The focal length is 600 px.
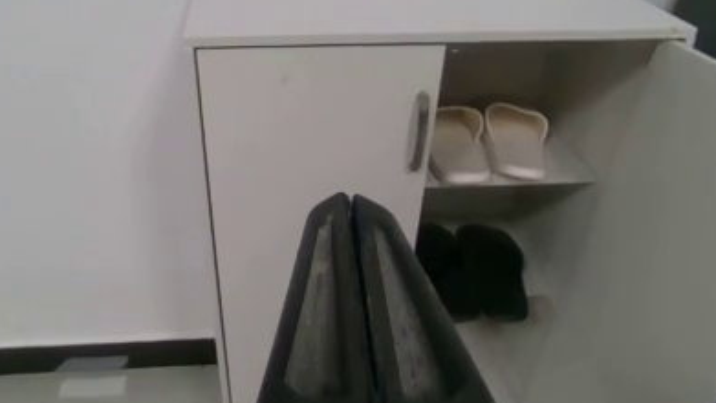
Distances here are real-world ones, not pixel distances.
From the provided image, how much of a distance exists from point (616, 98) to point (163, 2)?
60.4 cm

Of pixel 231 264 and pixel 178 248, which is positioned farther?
pixel 178 248

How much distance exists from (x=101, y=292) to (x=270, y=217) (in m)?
0.523

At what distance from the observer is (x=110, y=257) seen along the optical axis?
1.017 meters

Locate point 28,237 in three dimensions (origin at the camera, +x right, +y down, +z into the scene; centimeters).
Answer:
(-56.0, 6.0, 96.2)

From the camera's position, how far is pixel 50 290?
103.0 centimetres

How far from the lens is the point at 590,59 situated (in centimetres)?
83.9

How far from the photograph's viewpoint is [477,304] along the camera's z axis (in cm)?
89.0

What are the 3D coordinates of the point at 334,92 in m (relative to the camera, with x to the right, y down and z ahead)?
(-0.026, -0.114, 0.640)

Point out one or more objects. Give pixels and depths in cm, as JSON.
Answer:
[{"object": "cabinet", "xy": [433, 4], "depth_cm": 70.0}]

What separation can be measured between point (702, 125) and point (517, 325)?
1.578 ft

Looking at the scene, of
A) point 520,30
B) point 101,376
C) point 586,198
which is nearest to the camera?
point 520,30

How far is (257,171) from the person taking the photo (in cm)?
67.5

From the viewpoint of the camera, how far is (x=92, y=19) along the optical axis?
31.47 inches

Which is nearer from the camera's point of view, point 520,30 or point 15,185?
point 520,30

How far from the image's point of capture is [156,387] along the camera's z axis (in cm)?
112.6

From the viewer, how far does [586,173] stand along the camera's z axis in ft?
2.705

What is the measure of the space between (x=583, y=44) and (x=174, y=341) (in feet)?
2.883
